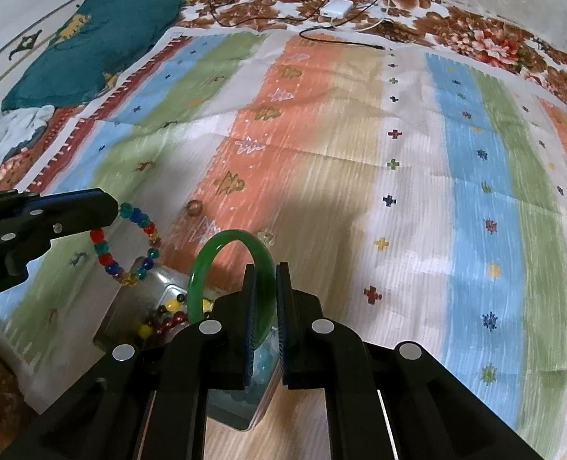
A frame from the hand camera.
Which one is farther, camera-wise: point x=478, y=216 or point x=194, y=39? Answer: point x=194, y=39
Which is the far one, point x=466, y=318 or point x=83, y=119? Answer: point x=83, y=119
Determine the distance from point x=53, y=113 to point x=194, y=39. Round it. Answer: 43 cm
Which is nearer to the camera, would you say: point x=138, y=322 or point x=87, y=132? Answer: point x=138, y=322
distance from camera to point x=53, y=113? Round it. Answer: 48 cm
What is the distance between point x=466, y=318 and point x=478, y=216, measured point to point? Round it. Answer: 13 cm
